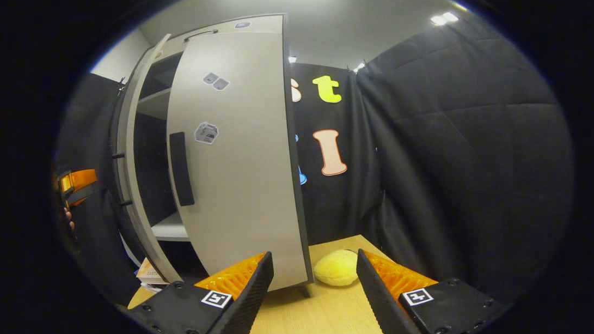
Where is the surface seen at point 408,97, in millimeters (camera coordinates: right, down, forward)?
(536, -407, 665)

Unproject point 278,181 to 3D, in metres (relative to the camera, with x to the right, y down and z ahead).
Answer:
(-0.037, 0.032, 0.337)

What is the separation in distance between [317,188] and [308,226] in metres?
0.24

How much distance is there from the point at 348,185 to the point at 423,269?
28.27 inches

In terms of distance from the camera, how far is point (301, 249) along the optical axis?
0.36 m

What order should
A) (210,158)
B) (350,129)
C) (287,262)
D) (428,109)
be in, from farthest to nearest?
(350,129)
(428,109)
(287,262)
(210,158)

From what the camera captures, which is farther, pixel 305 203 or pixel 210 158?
pixel 305 203

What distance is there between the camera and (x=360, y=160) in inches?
38.92

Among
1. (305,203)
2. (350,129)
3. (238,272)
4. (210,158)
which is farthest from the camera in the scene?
(350,129)

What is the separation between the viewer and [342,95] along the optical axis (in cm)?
107.3

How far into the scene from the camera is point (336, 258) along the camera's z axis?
1.683 feet

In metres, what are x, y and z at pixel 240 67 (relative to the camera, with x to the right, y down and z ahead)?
(-0.121, -0.235, 0.293)

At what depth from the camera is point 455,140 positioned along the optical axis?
453 mm

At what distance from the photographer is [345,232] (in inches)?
37.79

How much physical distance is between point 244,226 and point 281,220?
0.264 feet

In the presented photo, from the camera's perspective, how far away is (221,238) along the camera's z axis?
1.001 feet

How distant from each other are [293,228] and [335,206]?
632mm

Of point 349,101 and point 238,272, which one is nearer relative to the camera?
point 238,272

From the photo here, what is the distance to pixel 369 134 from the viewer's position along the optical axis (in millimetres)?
1001

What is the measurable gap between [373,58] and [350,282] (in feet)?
4.96

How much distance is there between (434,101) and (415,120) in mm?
154

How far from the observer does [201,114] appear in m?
0.28
